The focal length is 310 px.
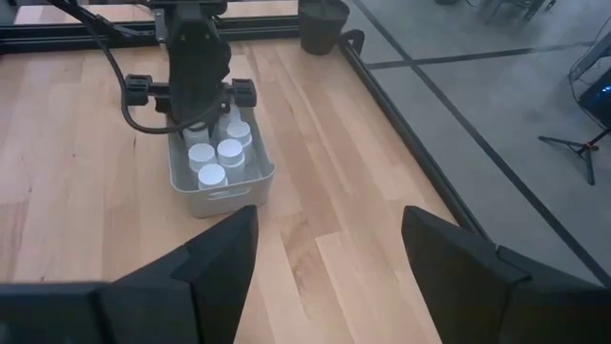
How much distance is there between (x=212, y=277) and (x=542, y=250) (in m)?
1.929

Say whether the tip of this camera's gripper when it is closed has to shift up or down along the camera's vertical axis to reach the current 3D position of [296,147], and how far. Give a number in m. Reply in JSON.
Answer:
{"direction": "up", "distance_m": 0.062}

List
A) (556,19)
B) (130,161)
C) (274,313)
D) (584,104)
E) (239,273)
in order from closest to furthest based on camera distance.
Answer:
(239,273) → (274,313) → (130,161) → (584,104) → (556,19)

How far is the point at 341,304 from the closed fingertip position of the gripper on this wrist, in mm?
342

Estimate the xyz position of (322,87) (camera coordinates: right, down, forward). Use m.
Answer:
(0.040, -0.184, 0.681)

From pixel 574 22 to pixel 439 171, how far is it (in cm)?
403.7

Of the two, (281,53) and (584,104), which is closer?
(281,53)

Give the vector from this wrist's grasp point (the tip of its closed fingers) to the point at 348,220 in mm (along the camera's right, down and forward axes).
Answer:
(60, 59, 380)

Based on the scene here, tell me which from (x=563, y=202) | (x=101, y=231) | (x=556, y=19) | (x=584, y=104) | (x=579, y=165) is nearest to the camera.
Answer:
(x=101, y=231)

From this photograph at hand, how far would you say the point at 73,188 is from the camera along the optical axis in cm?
45.5

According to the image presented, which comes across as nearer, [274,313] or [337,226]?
[274,313]

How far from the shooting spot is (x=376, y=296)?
423 millimetres

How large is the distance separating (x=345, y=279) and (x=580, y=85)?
313.0cm

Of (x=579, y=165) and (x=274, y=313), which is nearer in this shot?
(x=274, y=313)

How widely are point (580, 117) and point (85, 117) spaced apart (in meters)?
2.999

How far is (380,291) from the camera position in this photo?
428mm

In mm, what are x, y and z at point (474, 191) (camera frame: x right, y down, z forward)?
(938, 112, 1699)

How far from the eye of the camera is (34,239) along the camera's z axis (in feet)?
1.329

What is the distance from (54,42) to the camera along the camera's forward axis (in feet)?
2.060

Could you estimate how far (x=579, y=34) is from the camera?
307.9cm

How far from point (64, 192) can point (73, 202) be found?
24mm

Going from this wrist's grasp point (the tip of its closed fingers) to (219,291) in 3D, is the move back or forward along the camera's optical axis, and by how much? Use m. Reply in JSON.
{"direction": "back", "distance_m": 0.039}

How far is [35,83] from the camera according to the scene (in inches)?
22.63

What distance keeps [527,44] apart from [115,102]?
352.2 centimetres

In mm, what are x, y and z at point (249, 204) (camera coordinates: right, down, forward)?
(-81, 49, 464)

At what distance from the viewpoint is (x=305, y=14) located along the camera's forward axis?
2.247 feet

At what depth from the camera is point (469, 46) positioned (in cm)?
271.6
